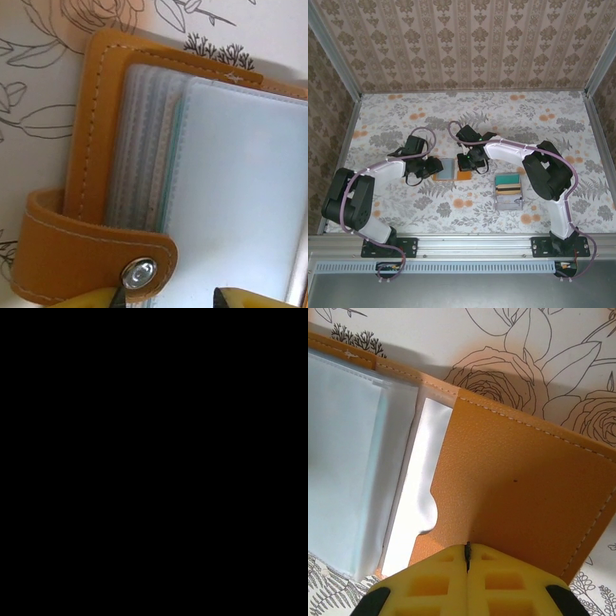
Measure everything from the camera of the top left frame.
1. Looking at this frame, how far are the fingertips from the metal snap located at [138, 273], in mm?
13 mm.
